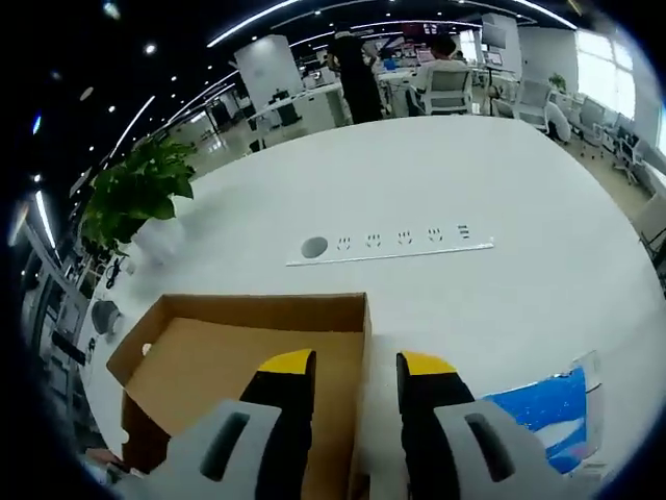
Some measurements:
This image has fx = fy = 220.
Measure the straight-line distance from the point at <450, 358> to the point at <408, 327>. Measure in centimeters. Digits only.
5.6

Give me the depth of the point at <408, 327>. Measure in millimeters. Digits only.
215

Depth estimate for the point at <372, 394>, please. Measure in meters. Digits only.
0.179

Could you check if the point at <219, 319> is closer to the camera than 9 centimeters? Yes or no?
no

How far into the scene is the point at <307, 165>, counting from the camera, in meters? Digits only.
0.539

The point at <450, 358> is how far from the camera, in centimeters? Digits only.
18.1

